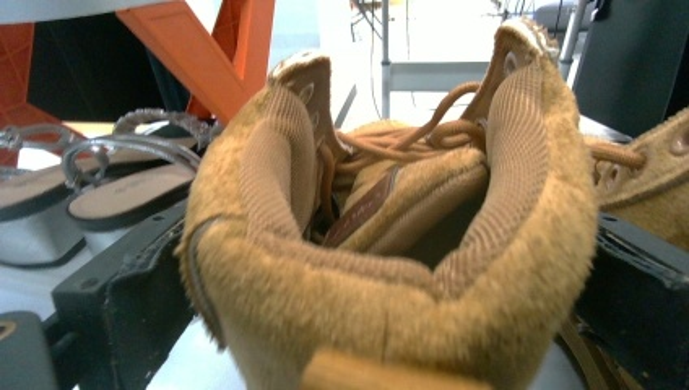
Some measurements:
Say which is more distant from the camera: the spot at column 85, row 251 or the spot at column 104, row 83.
Measured from the camera, the farther of the spot at column 85, row 251 and the spot at column 104, row 83 is the spot at column 104, row 83.

Say which is more distant from the camera: the spot at column 73, row 30 or the spot at column 351, row 47.
Measured from the camera, the farther of the spot at column 73, row 30 and the spot at column 351, row 47 is the spot at column 351, row 47.

Say which is more distant from the camera: the spot at column 98, row 83 or the spot at column 251, row 44.
Measured from the camera, the farther of the spot at column 98, row 83 and the spot at column 251, row 44 is the spot at column 98, row 83.

